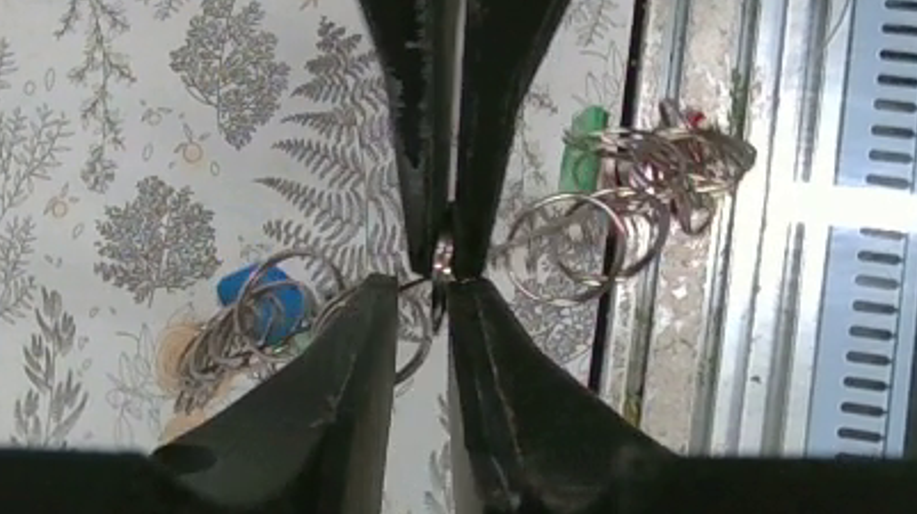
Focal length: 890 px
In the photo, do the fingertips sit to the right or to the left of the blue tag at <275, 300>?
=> right
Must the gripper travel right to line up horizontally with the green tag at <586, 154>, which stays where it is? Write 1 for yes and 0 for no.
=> 1
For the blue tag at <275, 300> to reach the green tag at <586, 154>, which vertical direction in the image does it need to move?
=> up
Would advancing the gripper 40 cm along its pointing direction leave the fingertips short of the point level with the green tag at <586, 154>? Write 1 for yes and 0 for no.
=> 0
